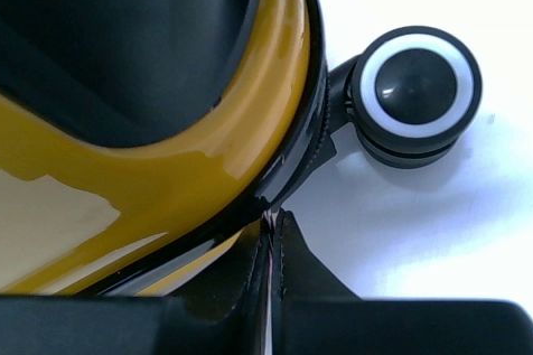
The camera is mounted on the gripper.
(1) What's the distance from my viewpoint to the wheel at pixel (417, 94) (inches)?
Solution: 7.1 in
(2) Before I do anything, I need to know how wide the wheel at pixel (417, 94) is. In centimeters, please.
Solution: 5.1 cm
